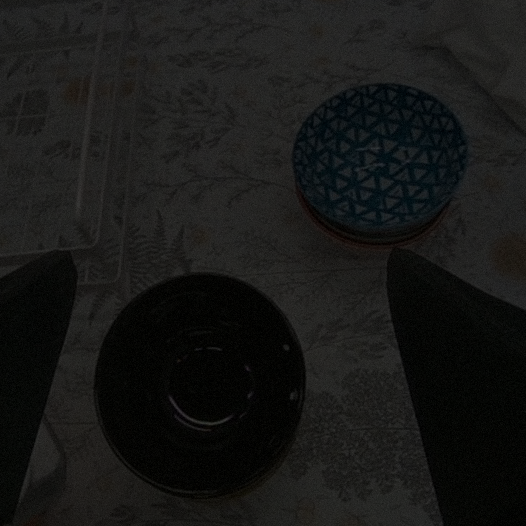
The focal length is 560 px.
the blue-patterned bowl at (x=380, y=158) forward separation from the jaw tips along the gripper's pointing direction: 9 inches
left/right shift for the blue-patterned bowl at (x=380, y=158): right by 4 inches
